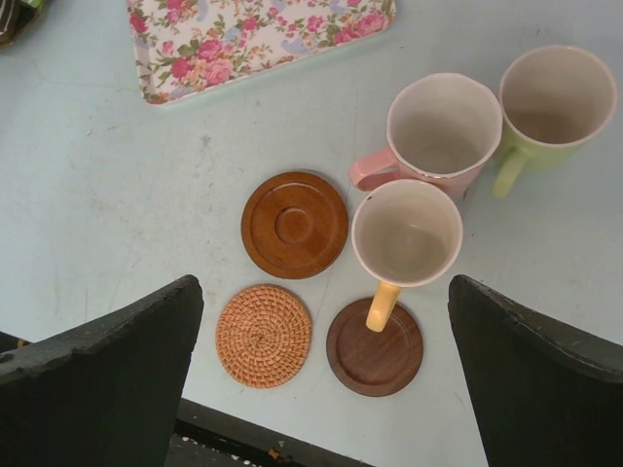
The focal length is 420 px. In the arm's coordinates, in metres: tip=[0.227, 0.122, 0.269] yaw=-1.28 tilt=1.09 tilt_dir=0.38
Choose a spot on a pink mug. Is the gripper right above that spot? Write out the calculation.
Pink mug: pixel (446, 111)
Where the gripper would land: (369, 301)
Gap right in the picture ≈ 0.067 m
Gap up in the picture ≈ 0.149 m
Picture right, in the arm's axes = (cos(yaw), sin(yaw)) = (cos(-1.28), sin(-1.28)) = (0.287, -0.958)
Picture up, in the arm's axes = (-sin(yaw), cos(yaw)) = (0.958, 0.287)
Move = gap right × picture right + gap up × picture up = 0.067 × (0.287, -0.958) + 0.149 × (0.958, 0.287) = (0.162, -0.021) m
New position = tip + move = (0.227, 0.122) + (0.162, -0.021) = (0.389, 0.101) m
Length of the move = √(0.162² + (-0.021)²) = 0.163 m
Lined up (within 0.02 m)? 0.163 ≥ 0.02, so no
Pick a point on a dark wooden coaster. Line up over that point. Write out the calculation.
Dark wooden coaster: pixel (374, 359)
Where the gripper would land: (369, 301)
Gap right in the picture ≈ -0.005 m
Gap up in the picture ≈ -0.050 m
Picture right, in the arm's axes = (cos(yaw), sin(yaw)) = (cos(-1.28), sin(-1.28)) = (0.287, -0.958)
Picture up, in the arm's axes = (-sin(yaw), cos(yaw)) = (0.958, 0.287)
Move = gap right × picture right + gap up × picture up = -0.005 × (0.287, -0.958) + (-0.050) × (0.958, 0.287) = (-0.049, -0.010) m
New position = tip + move = (0.227, 0.122) + (-0.049, -0.010) = (0.178, 0.112) m
Length of the move = √((-0.049)² + (-0.010)²) = 0.050 m
Lined up before moving (within 0.02 m)? 0.050 ≥ 0.02, so no
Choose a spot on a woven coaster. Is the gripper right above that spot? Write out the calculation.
Woven coaster: pixel (265, 326)
Where the gripper would land: (369, 301)
Gap right in the picture ≈ -0.111 m
Gap up in the picture ≈ -0.019 m
Picture right, in the arm's axes = (cos(yaw), sin(yaw)) = (cos(-1.28), sin(-1.28)) = (0.287, -0.958)
Picture up, in the arm's axes = (-sin(yaw), cos(yaw)) = (0.958, 0.287)
Move = gap right × picture right + gap up × picture up = -0.111 × (0.287, -0.958) + (-0.019) × (0.958, 0.287) = (-0.050, 0.101) m
New position = tip + move = (0.227, 0.122) + (-0.050, 0.101) = (0.177, 0.223) m
Length of the move = √((-0.050)² + 0.101²) = 0.113 m
Lined up (within 0.02 m)? 0.113 ≥ 0.02, so no
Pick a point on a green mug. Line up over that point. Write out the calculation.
Green mug: pixel (557, 87)
Where the gripper would land: (369, 301)
Gap right in the picture ≈ 0.156 m
Gap up in the picture ≈ 0.167 m
Picture right, in the arm's axes = (cos(yaw), sin(yaw)) = (cos(-1.28), sin(-1.28)) = (0.287, -0.958)
Picture up, in the arm's axes = (-sin(yaw), cos(yaw)) = (0.958, 0.287)
Move = gap right × picture right + gap up × picture up = 0.156 × (0.287, -0.958) + 0.167 × (0.958, 0.287) = (0.205, -0.102) m
New position = tip + move = (0.227, 0.122) + (0.205, -0.102) = (0.432, 0.020) m
Length of the move = √(0.205² + (-0.102)²) = 0.229 m
Lined up before moving (within 0.02 m)? 0.229 ≥ 0.02, so no
